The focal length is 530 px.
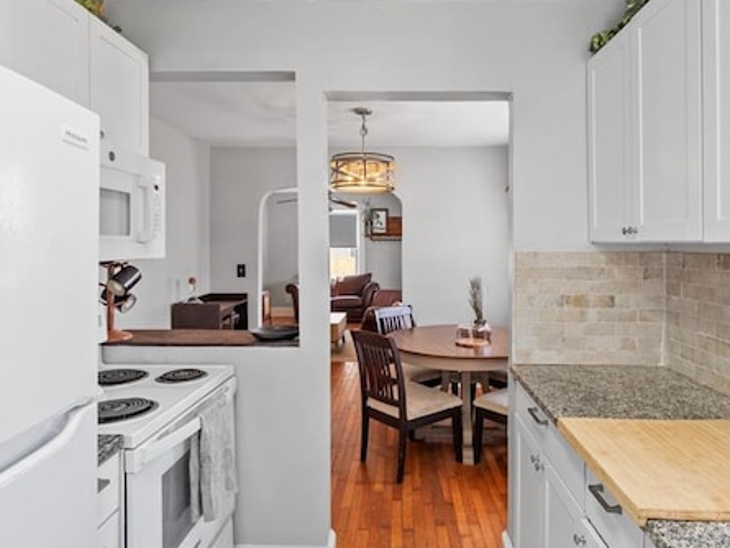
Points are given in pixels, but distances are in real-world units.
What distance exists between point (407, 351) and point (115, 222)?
6.93ft

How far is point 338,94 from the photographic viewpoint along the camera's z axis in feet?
7.30

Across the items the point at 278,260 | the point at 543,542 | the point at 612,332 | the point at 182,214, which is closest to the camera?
the point at 543,542

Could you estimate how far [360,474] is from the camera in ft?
10.8

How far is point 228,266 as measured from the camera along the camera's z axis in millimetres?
6138

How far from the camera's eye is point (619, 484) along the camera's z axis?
106 centimetres

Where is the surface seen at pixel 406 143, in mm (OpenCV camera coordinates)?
(458, -1428, 5753)

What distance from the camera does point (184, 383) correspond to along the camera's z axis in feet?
6.53

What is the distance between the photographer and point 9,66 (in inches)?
54.6

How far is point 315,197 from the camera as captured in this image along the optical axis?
7.21 feet

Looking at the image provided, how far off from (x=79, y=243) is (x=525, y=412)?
1.61 m

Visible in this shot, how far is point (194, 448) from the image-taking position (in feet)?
6.10

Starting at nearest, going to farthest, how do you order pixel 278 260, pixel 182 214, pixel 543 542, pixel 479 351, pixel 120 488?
pixel 120 488 → pixel 543 542 → pixel 479 351 → pixel 182 214 → pixel 278 260

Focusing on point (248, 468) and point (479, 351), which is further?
point (479, 351)

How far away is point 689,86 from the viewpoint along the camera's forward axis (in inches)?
53.2

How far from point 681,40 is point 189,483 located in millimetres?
2048

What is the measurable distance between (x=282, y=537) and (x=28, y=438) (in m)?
1.60

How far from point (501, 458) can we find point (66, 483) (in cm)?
297

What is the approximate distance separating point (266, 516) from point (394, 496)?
0.94 m

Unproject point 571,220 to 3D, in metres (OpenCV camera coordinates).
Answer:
(0.86, -0.22, 2.14)

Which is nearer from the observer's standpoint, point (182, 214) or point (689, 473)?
point (689, 473)

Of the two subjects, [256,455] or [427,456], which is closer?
[256,455]

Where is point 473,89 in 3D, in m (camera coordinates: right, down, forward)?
(0.45, -0.76, 2.14)
